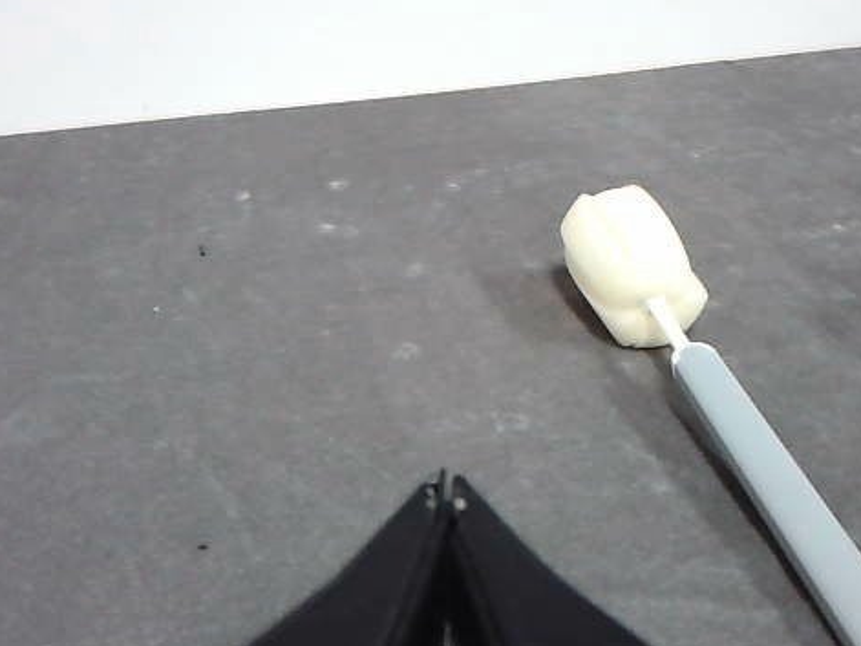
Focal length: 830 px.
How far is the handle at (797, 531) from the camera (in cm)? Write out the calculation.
Physical span ≈ 1.9 cm
Endpoints: (781, 544), (828, 510)
Apparent span = √((828 − 781)² + (544 − 510)²) = 58 px
Distance = focal length × physical span / apparent span = 830 × 1.9 / 58 = 27.2 cm
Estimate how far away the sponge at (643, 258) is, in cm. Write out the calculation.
Physical span ≈ 5.0 cm
Endpoints: (583, 293), (678, 238)
Apparent span = √((678 − 583)² + (293 − 238)²) = 110 px
Distance = focal length × physical span / apparent span = 830 × 5.0 / 110 = 37.7 cm
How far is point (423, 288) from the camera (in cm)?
44.9
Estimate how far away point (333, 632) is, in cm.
8.4
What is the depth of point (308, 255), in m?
0.487
